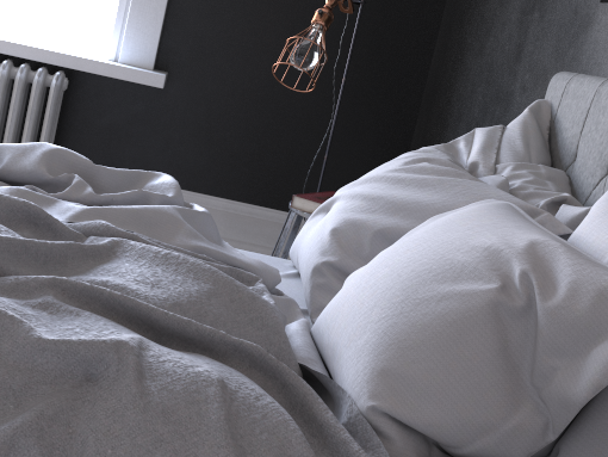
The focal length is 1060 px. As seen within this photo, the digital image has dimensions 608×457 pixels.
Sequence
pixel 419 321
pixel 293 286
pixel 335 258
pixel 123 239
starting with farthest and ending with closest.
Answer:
pixel 293 286 → pixel 335 258 → pixel 123 239 → pixel 419 321

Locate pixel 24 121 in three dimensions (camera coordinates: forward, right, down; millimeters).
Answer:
(5374, -1452, -556)

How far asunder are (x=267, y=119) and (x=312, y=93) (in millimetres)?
271

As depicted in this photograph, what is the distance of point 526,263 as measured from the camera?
5.77ft

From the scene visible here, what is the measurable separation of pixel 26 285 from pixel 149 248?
34 cm

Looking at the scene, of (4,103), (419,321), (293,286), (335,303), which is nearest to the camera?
(419,321)

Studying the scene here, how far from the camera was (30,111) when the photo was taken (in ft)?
16.4

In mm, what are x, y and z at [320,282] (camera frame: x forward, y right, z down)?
(2515, 36, 125)

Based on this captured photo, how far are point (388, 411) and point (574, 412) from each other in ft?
0.92

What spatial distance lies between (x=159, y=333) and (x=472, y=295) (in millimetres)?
543

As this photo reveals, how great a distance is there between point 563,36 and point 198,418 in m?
2.47

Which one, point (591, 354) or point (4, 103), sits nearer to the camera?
point (591, 354)

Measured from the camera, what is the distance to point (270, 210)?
557cm

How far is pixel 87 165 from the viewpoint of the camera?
105 inches

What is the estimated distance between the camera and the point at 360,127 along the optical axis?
218 inches

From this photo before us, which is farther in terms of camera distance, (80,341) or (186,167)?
(186,167)

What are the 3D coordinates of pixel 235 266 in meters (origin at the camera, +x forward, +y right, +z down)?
(2.44, -0.16, 0.09)

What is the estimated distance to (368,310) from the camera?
6.25 ft

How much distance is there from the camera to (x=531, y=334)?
175 cm

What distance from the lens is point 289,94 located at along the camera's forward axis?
547 centimetres

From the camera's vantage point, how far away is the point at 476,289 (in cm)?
178

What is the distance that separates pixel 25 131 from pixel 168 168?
32.2 inches

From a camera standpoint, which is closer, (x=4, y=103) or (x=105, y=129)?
(x=4, y=103)
